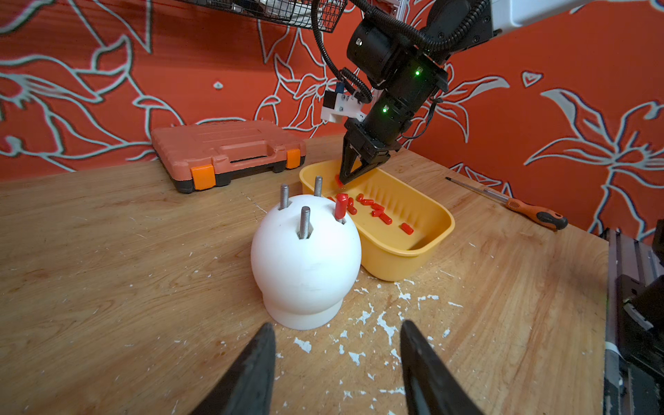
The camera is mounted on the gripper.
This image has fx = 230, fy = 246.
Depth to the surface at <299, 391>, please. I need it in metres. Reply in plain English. From the lens, the surface at <299, 391> is about 0.204 m away.
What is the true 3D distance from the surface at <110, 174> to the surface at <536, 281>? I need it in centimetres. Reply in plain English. distance from the surface at <110, 174> to the surface at <536, 281> is roughly 74.3 cm
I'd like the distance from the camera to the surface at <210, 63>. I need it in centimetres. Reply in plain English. The camera is separated from the surface at <210, 63> by 50.6 cm.
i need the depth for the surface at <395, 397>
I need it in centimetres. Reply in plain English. The surface at <395, 397> is at a depth of 21.1 cm.
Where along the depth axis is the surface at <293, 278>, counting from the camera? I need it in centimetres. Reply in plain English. The surface at <293, 278> appears at a camera distance of 19.8 cm.
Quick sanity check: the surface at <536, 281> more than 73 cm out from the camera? no
